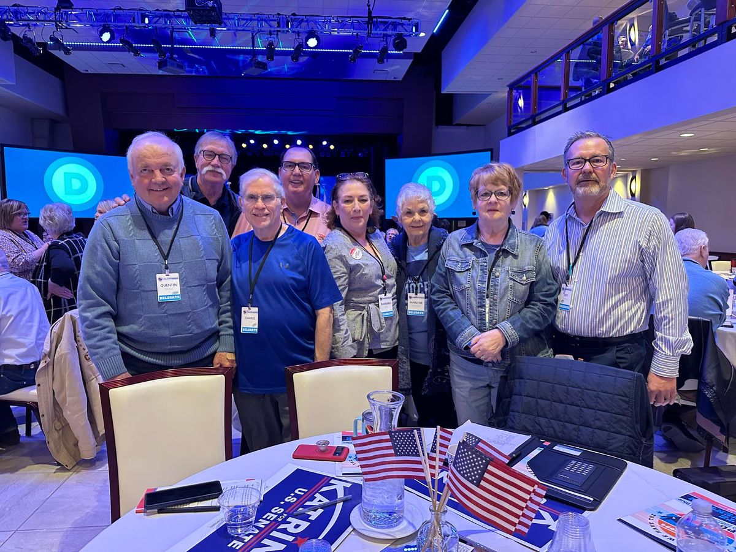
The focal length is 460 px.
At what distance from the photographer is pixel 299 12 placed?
279 inches

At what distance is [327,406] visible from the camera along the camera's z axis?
6.29 ft

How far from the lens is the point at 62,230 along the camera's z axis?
14.3ft

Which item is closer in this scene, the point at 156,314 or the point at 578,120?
the point at 156,314

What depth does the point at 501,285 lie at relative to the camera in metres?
2.14

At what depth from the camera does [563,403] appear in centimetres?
177

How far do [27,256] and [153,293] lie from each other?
3263 mm

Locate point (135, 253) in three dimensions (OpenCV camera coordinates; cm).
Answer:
(-98, -10, 196)

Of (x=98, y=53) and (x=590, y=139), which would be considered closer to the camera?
(x=590, y=139)

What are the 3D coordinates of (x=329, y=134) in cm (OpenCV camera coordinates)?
(-81, -300, 983)

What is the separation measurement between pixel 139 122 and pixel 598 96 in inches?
329

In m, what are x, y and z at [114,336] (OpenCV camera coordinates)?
(-1.05, 0.25, 1.93)

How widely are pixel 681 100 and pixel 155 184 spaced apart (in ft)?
17.5

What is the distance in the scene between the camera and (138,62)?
848 centimetres

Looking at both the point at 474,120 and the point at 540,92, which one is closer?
the point at 540,92

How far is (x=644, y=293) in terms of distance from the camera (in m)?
2.08

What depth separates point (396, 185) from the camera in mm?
9172

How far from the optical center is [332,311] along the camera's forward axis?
2283mm

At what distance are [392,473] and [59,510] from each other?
2501 millimetres

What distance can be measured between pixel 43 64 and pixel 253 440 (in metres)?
10.7

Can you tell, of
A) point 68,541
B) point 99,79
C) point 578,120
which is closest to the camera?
point 68,541

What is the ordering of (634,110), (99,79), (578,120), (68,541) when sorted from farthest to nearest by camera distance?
(99,79)
(578,120)
(634,110)
(68,541)

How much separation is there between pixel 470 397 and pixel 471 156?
6.83 m
